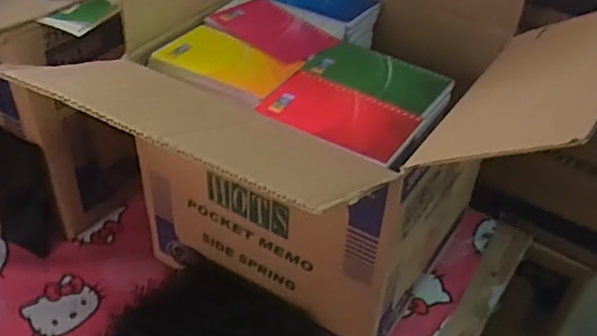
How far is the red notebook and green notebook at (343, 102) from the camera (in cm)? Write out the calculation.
Endpoints: (257, 110), (451, 81)
Real size ≈ 18.3 cm
Size in the image = √((451 - 257)² + (110 - 81)²) = 196 px
Focal length ≈ 610 px
Depth = focal length × real size / size in the image = 610 × 18.3 / 196 = 57.0 cm
